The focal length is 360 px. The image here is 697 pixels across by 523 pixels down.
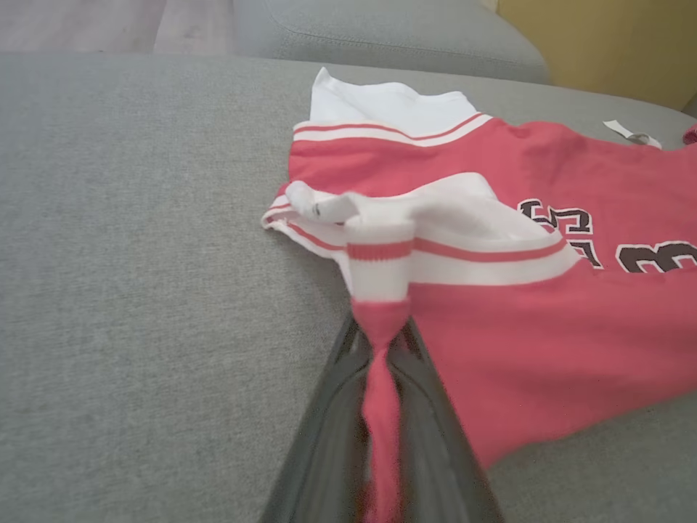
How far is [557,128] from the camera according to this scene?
0.834 feet

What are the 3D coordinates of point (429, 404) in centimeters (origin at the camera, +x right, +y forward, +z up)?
(1.6, 6.8, -2.8)

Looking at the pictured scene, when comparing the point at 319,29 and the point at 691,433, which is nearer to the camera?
the point at 691,433

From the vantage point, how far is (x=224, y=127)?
9.66 inches

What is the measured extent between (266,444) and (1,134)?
0.243m

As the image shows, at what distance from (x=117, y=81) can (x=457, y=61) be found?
526 millimetres

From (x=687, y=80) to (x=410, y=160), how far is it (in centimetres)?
82.6

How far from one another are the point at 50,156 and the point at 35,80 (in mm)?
116

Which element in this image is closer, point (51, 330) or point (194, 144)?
point (51, 330)

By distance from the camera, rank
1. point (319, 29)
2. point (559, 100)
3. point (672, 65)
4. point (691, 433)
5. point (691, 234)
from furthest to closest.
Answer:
point (672, 65) > point (319, 29) > point (559, 100) > point (691, 234) > point (691, 433)

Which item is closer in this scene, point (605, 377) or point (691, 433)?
point (605, 377)

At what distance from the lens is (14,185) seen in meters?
0.189

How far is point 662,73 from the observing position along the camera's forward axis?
0.628 metres

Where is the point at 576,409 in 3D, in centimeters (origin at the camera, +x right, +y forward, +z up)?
(9.1, 13.1, -5.9)

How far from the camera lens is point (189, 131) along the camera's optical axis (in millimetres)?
237

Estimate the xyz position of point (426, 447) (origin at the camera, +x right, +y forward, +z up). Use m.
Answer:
(0.014, 0.061, -0.033)

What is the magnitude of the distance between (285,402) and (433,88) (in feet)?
1.075

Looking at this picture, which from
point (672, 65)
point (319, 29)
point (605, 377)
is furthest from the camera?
point (672, 65)

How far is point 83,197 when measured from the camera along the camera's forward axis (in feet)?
0.616

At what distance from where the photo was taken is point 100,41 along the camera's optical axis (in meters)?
1.181

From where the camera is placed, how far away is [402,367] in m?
0.077

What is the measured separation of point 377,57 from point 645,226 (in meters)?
0.476

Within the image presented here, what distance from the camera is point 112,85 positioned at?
273 mm
